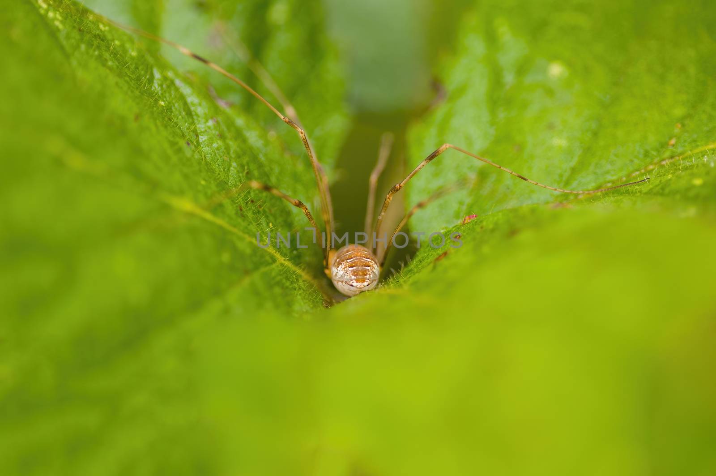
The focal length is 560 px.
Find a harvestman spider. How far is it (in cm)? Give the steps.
Position in the image: (344, 259)
Edge pixels: (95, 14), (628, 186)
Span in the image = sqrt((628 - 95)^2 + (186 - 14)^2) = 560 px
True span: about 3.9 cm
Distance = focal length * true span / span in the image = 560 * 3.9 / 560 = 3.9 cm
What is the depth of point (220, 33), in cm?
4.1
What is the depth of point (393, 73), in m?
0.048
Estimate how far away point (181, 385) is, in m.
0.022
